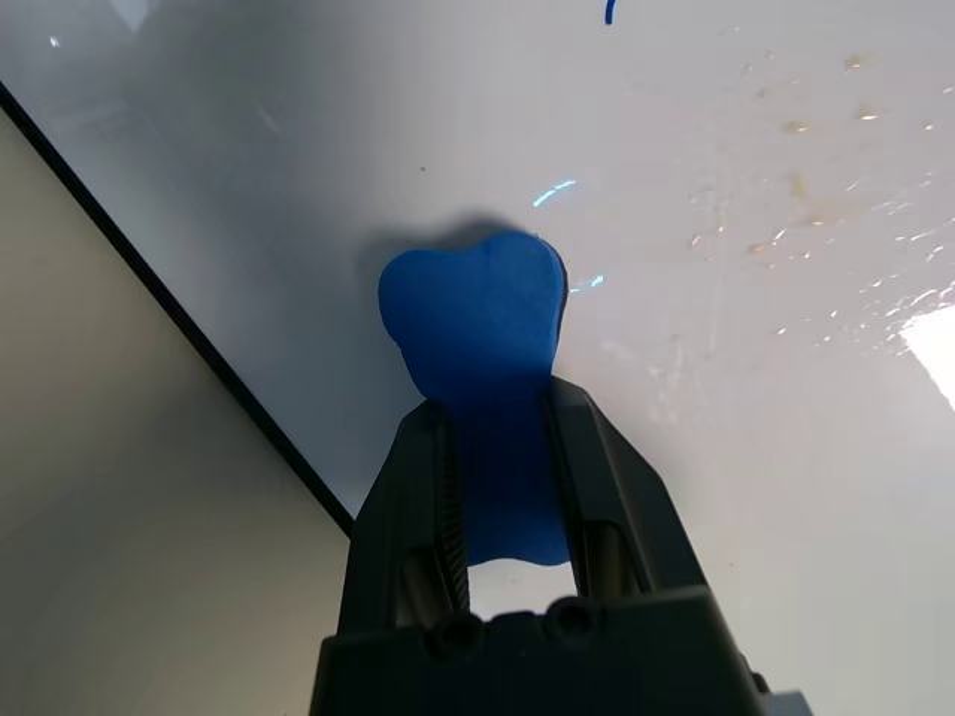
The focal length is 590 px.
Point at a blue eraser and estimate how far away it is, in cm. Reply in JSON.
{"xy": [478, 321], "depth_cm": 12.6}
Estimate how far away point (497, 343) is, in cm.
12.7
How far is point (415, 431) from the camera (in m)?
0.12
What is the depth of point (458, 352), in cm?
12.8
